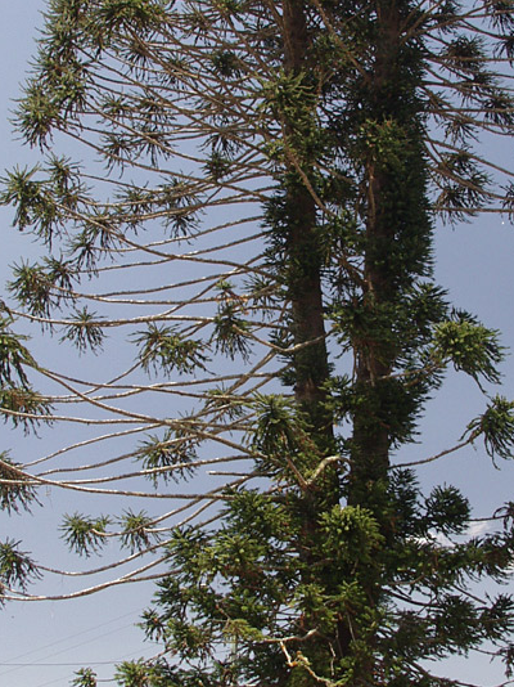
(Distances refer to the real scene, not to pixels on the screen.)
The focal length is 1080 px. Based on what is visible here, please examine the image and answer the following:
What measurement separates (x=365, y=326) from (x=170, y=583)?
411 cm

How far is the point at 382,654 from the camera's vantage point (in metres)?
11.9

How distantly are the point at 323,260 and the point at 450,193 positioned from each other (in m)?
5.14

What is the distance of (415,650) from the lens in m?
12.3

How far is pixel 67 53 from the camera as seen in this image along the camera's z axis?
16525 millimetres

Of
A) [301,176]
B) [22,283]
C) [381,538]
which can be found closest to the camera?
[381,538]

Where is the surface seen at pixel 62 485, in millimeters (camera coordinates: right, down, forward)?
(-2498, 1823, 13914)

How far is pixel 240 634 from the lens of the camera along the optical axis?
36.4 ft

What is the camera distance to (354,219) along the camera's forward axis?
13752 millimetres

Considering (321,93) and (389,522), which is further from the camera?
(321,93)

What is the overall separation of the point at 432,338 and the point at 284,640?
3.75m

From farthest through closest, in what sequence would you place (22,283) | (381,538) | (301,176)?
(22,283) > (301,176) > (381,538)

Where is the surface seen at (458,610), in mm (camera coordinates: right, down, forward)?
(2367, 3136, 12615)

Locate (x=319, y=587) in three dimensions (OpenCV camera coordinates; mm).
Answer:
(663, 2587, 11434)

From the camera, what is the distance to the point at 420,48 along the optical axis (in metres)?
16.6

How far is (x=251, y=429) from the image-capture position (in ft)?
43.3

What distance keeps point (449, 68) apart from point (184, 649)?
10.7m

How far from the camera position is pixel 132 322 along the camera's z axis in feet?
50.7

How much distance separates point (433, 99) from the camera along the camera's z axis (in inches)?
692

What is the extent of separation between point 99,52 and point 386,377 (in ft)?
22.9

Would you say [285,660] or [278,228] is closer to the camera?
[285,660]

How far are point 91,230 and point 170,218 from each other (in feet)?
5.36

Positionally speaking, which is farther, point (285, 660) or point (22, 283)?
point (22, 283)
